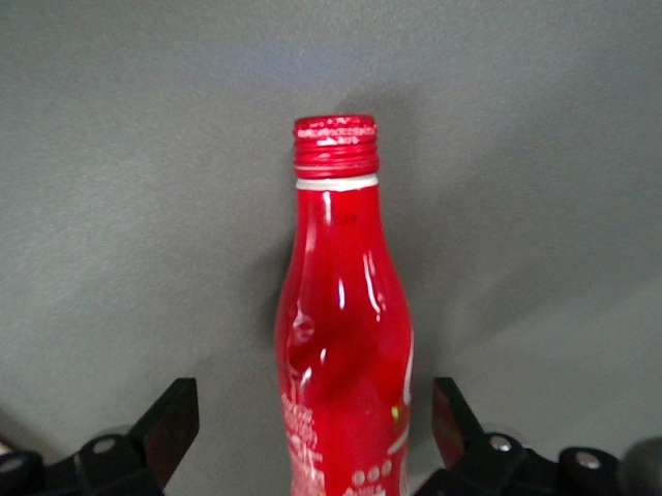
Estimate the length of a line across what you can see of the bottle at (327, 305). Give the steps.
True span ≈ 4.3 cm
Opposite edges: (279, 305), (407, 305)
Span in pixels = 407 - 279 = 128 px
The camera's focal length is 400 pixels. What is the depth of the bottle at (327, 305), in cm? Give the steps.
Distance = focal length * true span / span in pixels = 400 * 4.3 / 128 = 13.4 cm
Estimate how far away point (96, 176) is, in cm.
15.3
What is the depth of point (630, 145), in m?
0.156
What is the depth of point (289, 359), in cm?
13.0
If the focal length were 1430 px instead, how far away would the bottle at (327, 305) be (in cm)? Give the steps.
Distance = focal length * true span / span in pixels = 1430 * 4.3 / 128 = 48.0 cm
